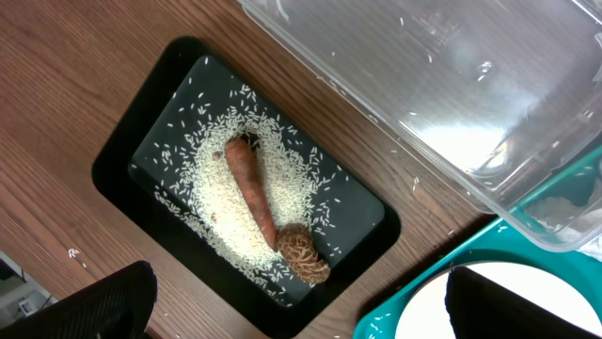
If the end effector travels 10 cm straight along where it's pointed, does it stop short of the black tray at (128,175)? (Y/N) Y
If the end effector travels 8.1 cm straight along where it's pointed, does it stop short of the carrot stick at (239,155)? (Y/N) Y
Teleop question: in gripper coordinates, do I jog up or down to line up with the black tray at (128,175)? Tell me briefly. Move down.
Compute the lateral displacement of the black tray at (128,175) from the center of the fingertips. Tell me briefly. Just about 19.7 cm left.
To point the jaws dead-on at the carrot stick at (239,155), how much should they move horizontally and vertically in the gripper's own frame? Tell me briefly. The gripper should go 6.0 cm left and 4.5 cm down.
